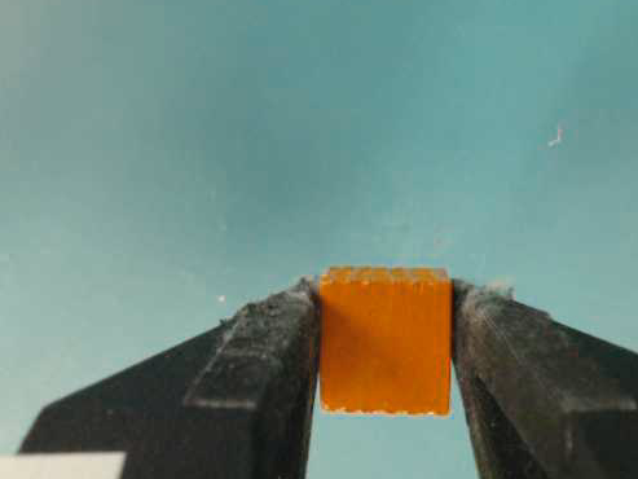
(1) Depth of the orange block located at (385, 341) from the viewer?
A. 0.040 metres
B. 0.021 metres
C. 0.143 metres
D. 0.075 metres
Solution: C
(2) I need to know which of the spot at pixel (149, 373) and the spot at pixel (148, 338) is farther from the camera.
A. the spot at pixel (149, 373)
B. the spot at pixel (148, 338)
Solution: B
(3) Could you estimate how far the spot at pixel (282, 43) is from the camera?
A. 0.070 metres
B. 0.237 metres
C. 0.129 metres
Solution: B
